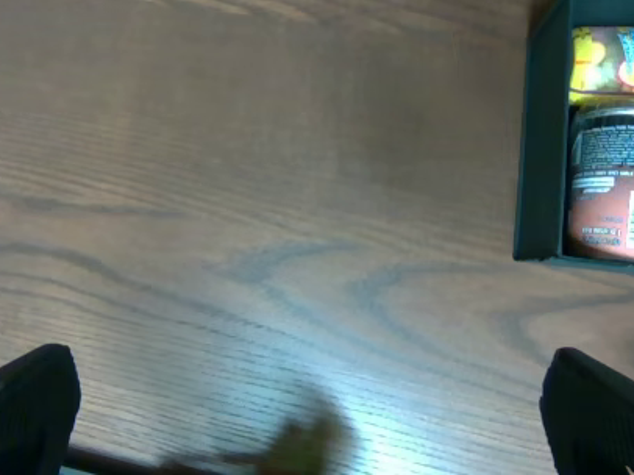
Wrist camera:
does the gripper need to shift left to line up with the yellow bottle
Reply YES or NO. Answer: NO.
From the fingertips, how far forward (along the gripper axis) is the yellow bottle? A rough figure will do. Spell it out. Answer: Two hundred eighty-one millimetres.
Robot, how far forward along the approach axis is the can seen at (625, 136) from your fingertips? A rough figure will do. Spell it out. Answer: Two hundred forty-five millimetres.
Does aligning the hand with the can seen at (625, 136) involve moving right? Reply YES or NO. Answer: YES.
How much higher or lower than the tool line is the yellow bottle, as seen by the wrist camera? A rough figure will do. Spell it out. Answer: Up by two millimetres.
